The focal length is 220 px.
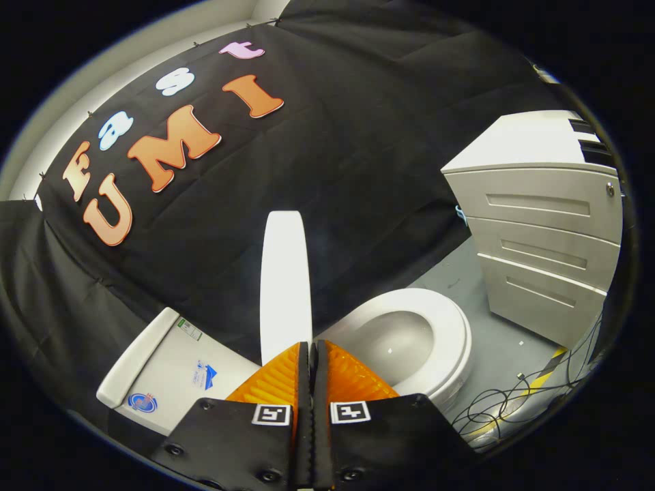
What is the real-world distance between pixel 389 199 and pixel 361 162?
0.226m

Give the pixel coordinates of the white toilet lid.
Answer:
(285, 286)

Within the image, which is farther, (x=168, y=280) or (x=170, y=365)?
(x=168, y=280)

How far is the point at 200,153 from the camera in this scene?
2.372 ft

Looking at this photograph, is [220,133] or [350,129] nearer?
[220,133]

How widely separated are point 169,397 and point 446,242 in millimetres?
1256

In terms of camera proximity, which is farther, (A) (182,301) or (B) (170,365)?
(A) (182,301)

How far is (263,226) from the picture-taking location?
33.43 inches

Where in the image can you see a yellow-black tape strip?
(544, 374)

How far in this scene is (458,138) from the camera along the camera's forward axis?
38.70 inches

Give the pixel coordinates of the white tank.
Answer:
(169,368)

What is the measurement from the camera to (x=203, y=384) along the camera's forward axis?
0.895ft

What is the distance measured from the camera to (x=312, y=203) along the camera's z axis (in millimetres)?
885

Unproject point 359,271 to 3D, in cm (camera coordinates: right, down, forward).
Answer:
(14.8, 13.2, 99.9)

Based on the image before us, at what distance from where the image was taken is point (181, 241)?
0.765 m

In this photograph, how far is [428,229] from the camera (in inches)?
41.06

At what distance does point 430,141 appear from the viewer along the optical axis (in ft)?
3.120

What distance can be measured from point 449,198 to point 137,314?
1733 millimetres

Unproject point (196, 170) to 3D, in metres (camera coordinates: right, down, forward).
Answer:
(-0.510, -0.352, 0.732)

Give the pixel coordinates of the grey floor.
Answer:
[503,341]
